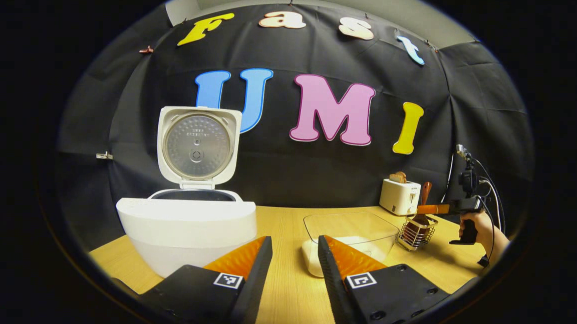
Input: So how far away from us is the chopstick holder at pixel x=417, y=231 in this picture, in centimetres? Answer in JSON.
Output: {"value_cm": 29.4}
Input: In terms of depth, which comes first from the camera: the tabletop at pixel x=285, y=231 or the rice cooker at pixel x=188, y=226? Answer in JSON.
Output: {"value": "rice cooker"}
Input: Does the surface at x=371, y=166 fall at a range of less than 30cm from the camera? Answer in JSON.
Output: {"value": false}
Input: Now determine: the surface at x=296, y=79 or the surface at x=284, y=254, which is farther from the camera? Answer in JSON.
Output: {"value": "surface at x=296, y=79"}
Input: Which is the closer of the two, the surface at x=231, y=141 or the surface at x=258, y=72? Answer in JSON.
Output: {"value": "surface at x=231, y=141"}
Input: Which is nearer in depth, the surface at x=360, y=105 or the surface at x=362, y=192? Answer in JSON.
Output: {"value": "surface at x=360, y=105"}
